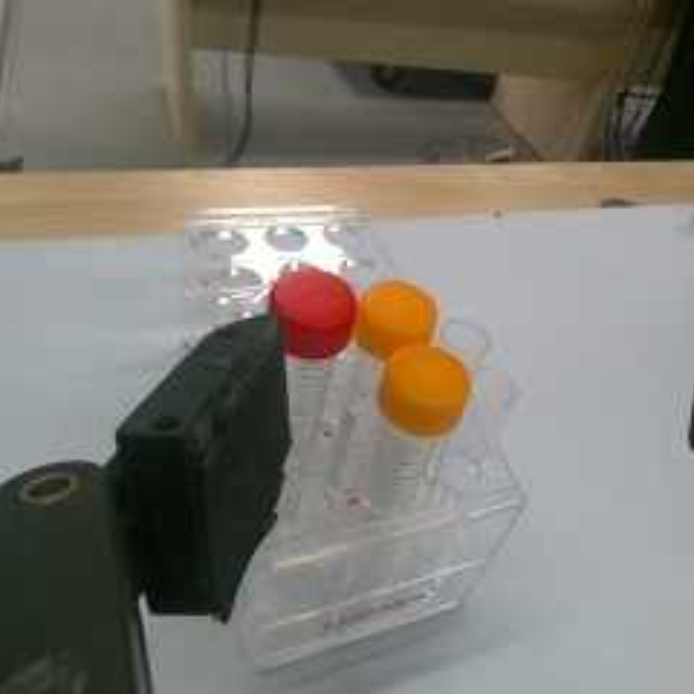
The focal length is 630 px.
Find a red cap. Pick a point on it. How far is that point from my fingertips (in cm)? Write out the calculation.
Where the fingertips would meet: pixel (483, 358), depth: about 11.2 cm
Red cap: pixel (310, 293), depth: about 14.7 cm
Ahead = object depth - fingertip depth = 14.7 - 11.2 = 3.5 cm
Right of the fingertips: about -3.7 cm
Down from the fingertips: about -1.5 cm
Distance = sqrt(ahead^2 + right^2 + down^2) = sqrt(3.5^2 + (-3.7)^2 + (-1.5)^2) = 5.3 cm
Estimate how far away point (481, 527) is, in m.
0.19
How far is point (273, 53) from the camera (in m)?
1.40
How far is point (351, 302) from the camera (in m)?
0.15
